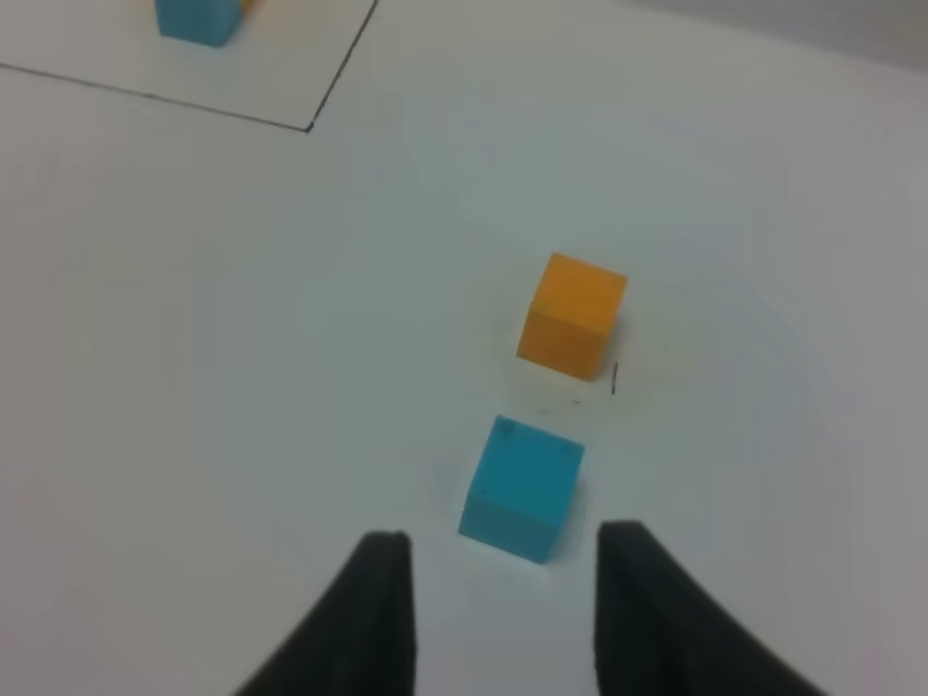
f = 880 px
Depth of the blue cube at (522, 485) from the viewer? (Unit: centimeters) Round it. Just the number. 36
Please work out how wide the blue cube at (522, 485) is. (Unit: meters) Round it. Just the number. 0.04
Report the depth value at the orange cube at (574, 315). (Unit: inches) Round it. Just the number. 16
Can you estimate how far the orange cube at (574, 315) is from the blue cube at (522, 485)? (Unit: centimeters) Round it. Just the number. 10
